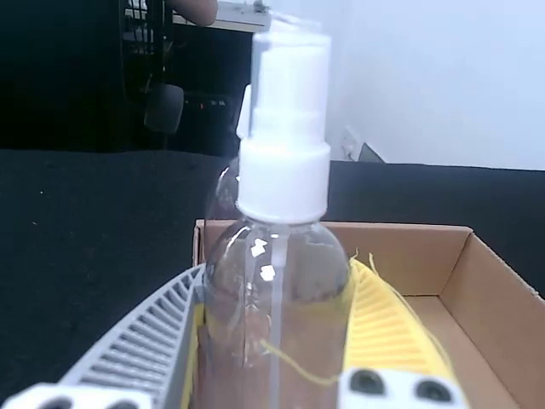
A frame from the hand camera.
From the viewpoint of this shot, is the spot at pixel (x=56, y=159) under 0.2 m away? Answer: no
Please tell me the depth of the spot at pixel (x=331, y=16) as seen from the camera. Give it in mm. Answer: 1372 mm
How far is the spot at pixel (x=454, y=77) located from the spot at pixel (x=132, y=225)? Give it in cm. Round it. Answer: 88 cm
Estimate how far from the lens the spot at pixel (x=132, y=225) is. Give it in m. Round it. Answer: 0.28 m
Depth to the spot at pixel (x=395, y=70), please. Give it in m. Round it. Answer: 1.13 m
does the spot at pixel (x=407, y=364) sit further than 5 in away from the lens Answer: no
